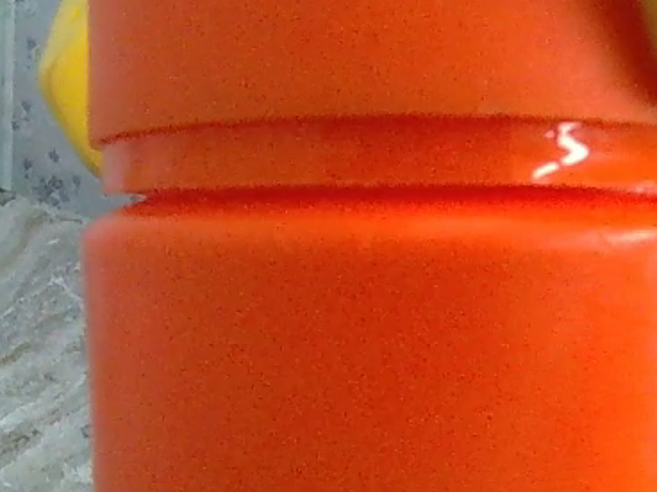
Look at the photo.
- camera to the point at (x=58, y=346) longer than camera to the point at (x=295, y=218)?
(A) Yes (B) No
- A
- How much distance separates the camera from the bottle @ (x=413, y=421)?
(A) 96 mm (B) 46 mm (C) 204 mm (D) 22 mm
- B
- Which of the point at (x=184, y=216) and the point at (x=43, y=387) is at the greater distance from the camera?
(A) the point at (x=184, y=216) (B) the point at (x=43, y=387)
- B
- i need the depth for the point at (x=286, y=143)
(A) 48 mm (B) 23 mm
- A
